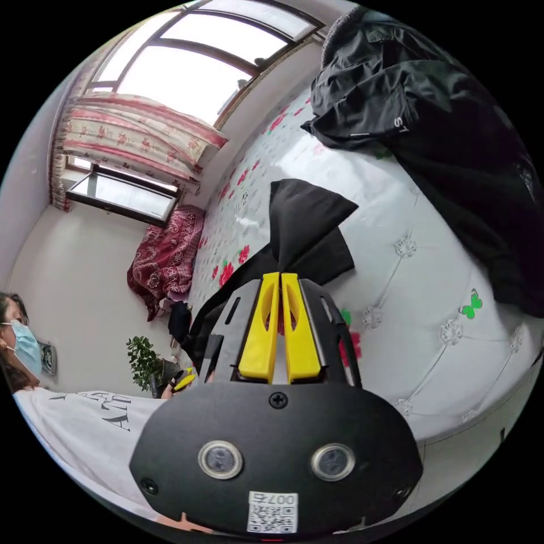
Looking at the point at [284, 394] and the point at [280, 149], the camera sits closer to the point at [284, 394].
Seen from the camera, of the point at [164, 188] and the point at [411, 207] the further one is the point at [164, 188].
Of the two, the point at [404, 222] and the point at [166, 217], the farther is the point at [166, 217].
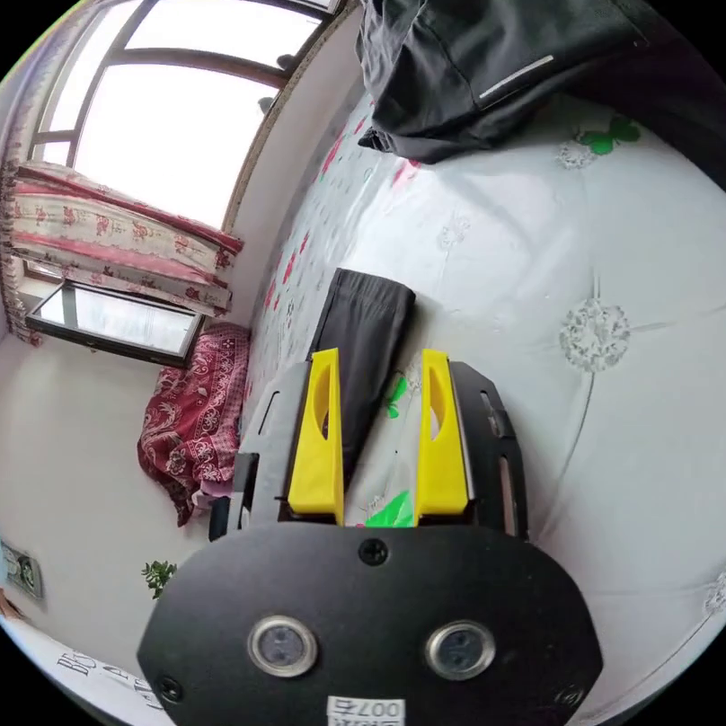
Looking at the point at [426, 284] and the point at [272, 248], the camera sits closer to the point at [426, 284].
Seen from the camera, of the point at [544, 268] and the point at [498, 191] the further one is the point at [498, 191].
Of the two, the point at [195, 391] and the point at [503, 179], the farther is the point at [195, 391].
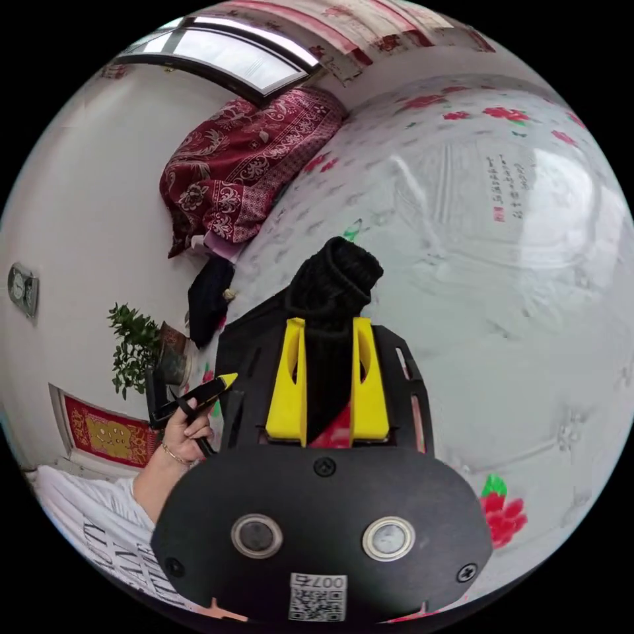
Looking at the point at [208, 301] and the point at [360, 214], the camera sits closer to the point at [360, 214].
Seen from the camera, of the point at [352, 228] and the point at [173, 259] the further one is the point at [173, 259].
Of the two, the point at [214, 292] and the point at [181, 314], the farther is the point at [181, 314].
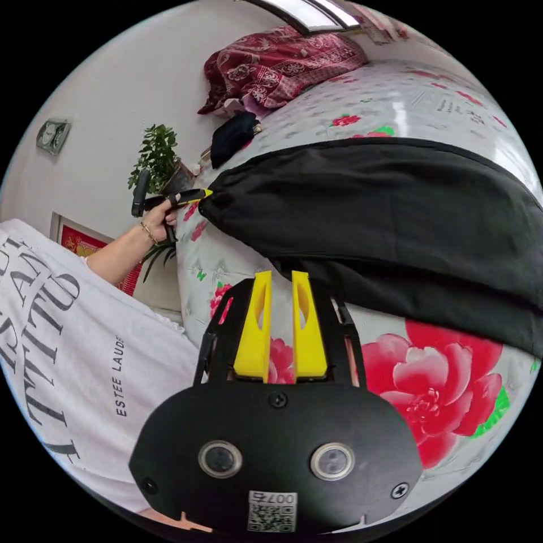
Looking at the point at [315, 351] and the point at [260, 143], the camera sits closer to the point at [315, 351].
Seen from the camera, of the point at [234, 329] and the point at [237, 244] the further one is the point at [237, 244].
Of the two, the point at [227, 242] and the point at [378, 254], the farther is the point at [227, 242].
